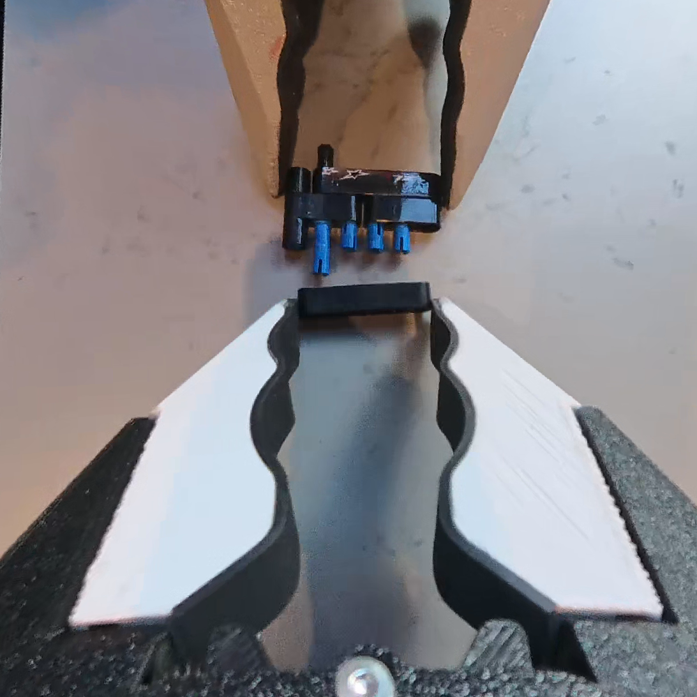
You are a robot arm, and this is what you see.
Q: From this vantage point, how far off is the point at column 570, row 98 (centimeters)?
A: approximately 16.6 centimeters
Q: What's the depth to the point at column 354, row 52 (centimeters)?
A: approximately 16.9 centimeters
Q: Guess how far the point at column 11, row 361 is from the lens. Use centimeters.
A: approximately 15.4 centimeters
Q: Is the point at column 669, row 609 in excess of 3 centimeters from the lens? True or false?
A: true
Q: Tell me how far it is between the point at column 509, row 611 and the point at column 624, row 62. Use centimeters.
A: approximately 17.9 centimeters
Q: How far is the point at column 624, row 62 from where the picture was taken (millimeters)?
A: approximately 168 millimeters
